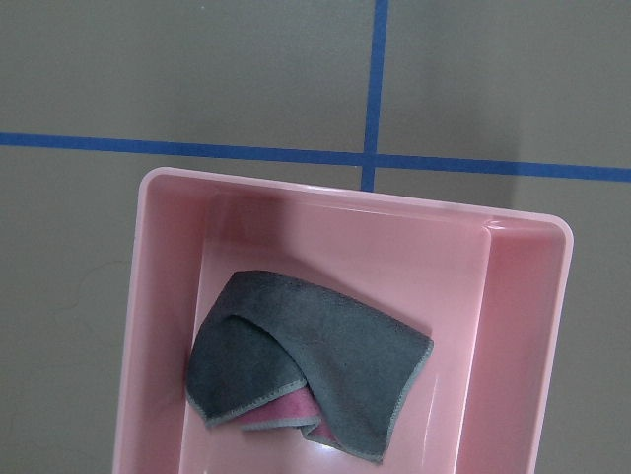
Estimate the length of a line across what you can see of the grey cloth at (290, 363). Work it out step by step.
True span ~ 17.0 cm
Edges: (197, 334), (403, 400)
Apparent span = sqrt((403 - 197)**2 + (400 - 334)**2) = 216 px
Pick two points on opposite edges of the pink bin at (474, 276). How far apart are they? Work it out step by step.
True span ~ 24.5 cm
Edges: (127, 319), (551, 361)
Apparent span = sqrt((551 - 127)**2 + (361 - 319)**2) = 426 px
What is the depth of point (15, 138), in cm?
36.8
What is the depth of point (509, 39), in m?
0.340
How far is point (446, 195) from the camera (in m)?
0.351
